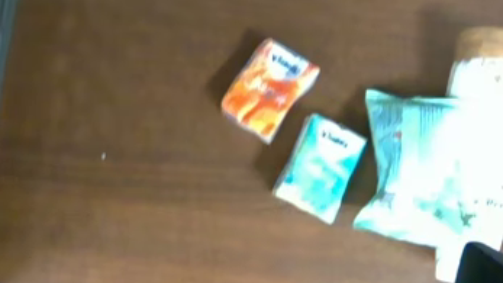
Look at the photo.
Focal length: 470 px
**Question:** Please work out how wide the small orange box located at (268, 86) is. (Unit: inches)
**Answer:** 2.1 inches.

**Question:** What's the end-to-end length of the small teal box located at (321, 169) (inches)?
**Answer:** 3.0 inches.

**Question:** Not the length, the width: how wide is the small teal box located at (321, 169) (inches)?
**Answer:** 2.0 inches.

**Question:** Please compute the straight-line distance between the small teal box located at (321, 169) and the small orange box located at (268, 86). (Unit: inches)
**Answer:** 3.2 inches.

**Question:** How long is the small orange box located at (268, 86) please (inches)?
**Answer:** 3.1 inches.

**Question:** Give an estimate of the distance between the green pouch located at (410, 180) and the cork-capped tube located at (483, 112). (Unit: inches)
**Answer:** 3.4 inches.

